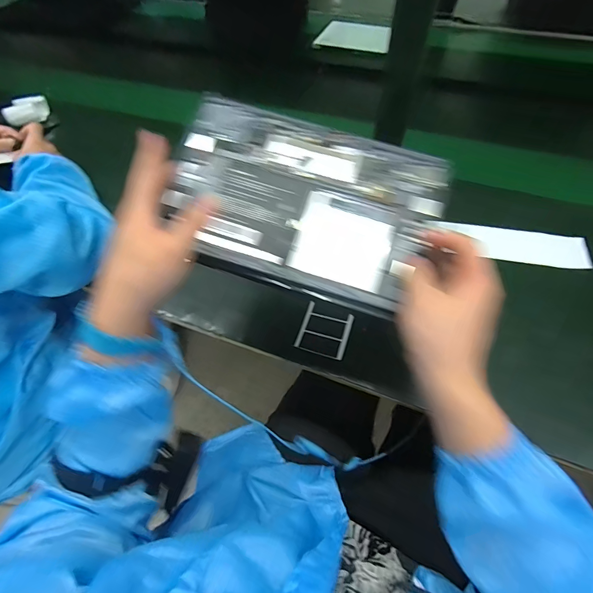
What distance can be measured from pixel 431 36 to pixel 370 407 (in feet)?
3.256

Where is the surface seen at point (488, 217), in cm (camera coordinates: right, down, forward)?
(33.7, -13.8, 60.6)

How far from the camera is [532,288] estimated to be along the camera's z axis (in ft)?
1.542

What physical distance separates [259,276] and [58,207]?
30.5 cm

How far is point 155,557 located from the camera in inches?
9.35

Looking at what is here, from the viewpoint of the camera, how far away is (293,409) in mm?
625

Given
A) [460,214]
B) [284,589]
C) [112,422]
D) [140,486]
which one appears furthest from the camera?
[460,214]

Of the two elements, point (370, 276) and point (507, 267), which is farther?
point (507, 267)

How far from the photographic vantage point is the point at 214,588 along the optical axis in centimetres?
21.1

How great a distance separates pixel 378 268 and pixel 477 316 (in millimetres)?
94

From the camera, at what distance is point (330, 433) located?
0.634 m

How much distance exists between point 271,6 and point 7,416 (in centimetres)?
130.0

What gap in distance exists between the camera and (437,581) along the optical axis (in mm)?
326

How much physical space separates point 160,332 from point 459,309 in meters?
0.257

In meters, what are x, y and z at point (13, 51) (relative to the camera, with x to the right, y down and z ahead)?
(-0.995, -0.860, 1.215)

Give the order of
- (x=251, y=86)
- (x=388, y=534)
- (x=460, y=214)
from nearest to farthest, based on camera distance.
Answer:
(x=388, y=534) < (x=460, y=214) < (x=251, y=86)

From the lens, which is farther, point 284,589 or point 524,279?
point 524,279

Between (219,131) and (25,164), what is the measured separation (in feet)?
1.281

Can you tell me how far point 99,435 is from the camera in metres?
0.289

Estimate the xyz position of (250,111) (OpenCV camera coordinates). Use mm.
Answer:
(-48, -193, 362)

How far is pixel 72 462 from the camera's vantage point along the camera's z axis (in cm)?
29.6

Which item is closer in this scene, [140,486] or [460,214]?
[140,486]

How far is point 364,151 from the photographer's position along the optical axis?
0.356 metres
